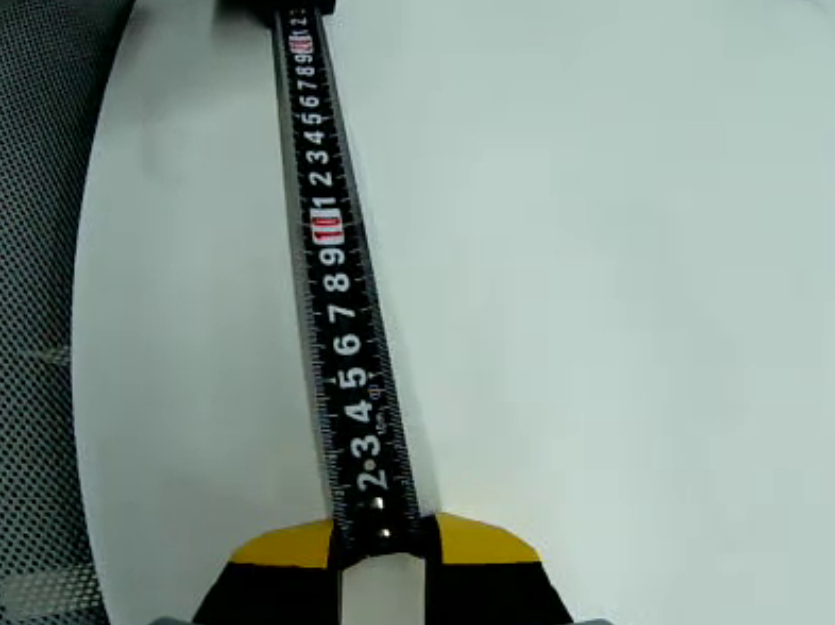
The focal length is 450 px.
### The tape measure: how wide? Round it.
roughly 2 cm

